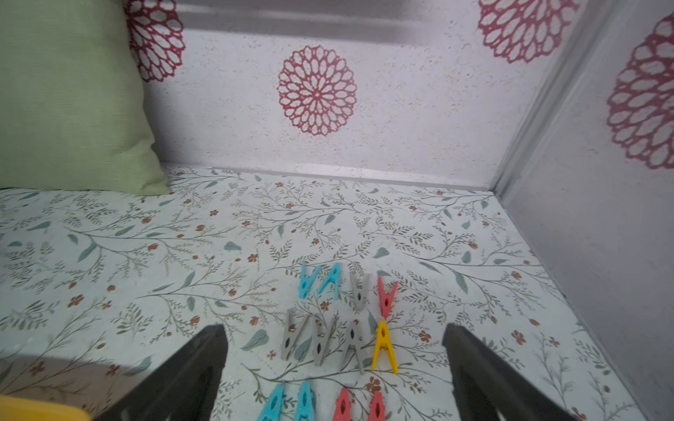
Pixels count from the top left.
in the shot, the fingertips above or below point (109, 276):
below
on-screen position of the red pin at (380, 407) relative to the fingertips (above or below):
below
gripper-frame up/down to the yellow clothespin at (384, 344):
down by 0.189m
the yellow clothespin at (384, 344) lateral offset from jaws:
right by 0.062m
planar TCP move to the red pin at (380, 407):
right by 0.048m and down by 0.200m
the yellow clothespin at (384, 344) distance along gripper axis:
0.130m
